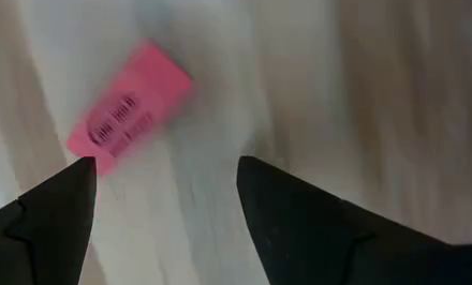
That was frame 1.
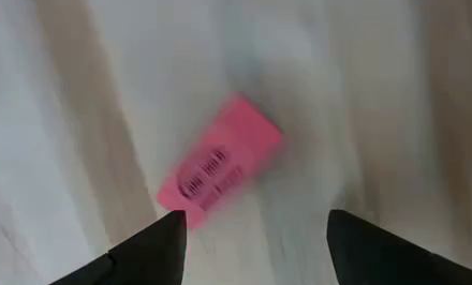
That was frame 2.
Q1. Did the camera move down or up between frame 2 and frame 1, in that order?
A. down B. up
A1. A. down

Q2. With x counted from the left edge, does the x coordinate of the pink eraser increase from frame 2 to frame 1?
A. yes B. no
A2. B. no

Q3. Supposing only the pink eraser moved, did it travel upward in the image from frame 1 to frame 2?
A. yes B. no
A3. B. no

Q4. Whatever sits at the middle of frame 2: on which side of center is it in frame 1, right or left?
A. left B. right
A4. A. left

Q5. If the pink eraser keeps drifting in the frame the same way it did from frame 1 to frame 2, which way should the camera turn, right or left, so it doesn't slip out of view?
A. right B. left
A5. A. right

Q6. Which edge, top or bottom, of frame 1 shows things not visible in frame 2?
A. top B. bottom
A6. B. bottom

